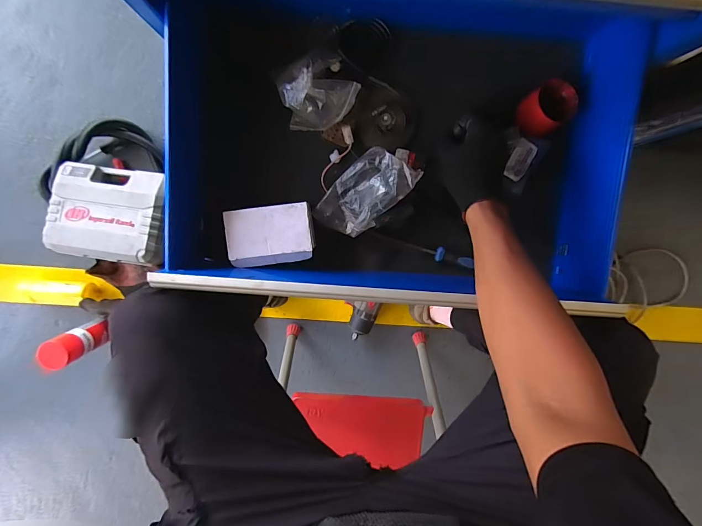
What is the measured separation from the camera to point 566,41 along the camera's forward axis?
50.8cm

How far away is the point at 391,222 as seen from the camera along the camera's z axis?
1.716 ft

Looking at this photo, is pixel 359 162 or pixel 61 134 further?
pixel 61 134

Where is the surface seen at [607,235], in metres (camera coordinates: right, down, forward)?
(0.345, -0.037, 0.468)

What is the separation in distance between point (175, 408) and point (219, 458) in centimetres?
8.0

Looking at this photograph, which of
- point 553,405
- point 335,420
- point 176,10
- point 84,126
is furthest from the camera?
point 84,126

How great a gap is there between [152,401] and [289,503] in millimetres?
204

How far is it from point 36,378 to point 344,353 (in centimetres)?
87.6

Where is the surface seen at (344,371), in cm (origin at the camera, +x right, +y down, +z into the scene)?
(-2.0, 30.8, 99.2)

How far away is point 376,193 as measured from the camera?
1.730 feet

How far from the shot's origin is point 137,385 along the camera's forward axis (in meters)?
0.397

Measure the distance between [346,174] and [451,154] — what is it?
0.155 m

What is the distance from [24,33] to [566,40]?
4.109ft

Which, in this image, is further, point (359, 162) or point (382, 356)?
point (382, 356)

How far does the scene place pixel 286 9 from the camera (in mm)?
504

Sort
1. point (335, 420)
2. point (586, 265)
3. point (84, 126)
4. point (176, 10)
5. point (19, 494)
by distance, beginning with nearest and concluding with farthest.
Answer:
point (176, 10) < point (586, 265) < point (335, 420) < point (84, 126) < point (19, 494)

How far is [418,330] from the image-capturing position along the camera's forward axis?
968 millimetres

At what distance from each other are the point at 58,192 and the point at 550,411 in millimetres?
1057

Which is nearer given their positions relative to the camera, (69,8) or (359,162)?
(359,162)

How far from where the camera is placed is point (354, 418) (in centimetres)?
76.8

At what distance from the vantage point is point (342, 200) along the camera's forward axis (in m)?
0.548

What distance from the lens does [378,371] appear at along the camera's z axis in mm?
989

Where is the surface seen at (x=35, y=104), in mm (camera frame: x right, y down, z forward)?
(-826, -414, 911)
